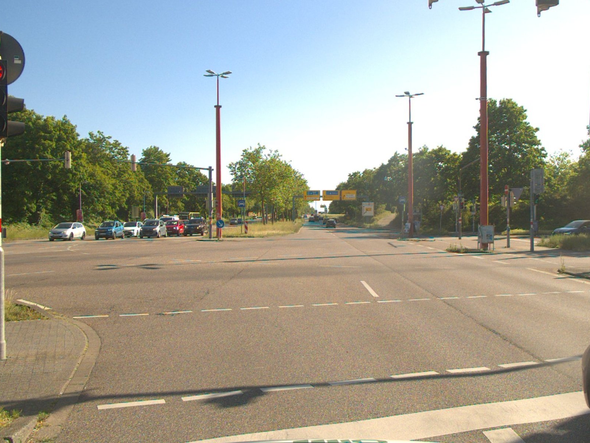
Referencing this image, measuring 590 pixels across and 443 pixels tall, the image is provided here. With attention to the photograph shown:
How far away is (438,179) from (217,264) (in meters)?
58.0

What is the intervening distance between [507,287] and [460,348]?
7355 mm

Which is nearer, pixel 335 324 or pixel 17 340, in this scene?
pixel 17 340

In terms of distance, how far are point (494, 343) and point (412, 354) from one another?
128 centimetres

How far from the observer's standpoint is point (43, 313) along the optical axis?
9757mm

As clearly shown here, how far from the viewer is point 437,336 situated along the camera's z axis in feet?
27.1

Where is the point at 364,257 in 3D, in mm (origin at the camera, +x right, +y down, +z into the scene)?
(2930, 1424, 24918)

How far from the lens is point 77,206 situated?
3096 inches

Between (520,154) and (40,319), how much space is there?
65743 mm

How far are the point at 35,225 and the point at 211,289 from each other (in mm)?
60745

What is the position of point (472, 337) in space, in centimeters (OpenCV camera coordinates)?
(241, 150, 802)

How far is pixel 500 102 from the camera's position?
221ft

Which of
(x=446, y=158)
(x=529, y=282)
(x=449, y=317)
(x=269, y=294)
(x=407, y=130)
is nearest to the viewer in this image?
(x=449, y=317)

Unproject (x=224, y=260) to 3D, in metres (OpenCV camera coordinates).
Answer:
(-2.62, 1.39, 22.08)

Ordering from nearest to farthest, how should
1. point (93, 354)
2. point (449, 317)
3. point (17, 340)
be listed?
1. point (93, 354)
2. point (17, 340)
3. point (449, 317)

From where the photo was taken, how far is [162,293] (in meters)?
12.7

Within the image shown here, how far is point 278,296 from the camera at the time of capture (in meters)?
12.2

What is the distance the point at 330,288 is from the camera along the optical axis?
13801 mm

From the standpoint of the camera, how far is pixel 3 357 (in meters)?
6.69

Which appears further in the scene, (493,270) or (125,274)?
(493,270)

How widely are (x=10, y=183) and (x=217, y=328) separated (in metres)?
60.7

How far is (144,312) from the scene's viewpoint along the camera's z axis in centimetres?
1043

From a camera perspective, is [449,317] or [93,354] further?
[449,317]
